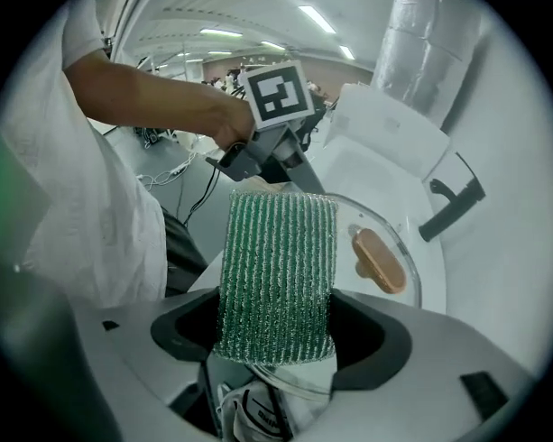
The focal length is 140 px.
Which is at a greater distance from the camera, the point at column 265, row 120 or the point at column 247, row 173? Answer in a sentence.

Of the two, the point at column 265, row 120 and the point at column 247, row 173, the farther is the point at column 247, row 173.

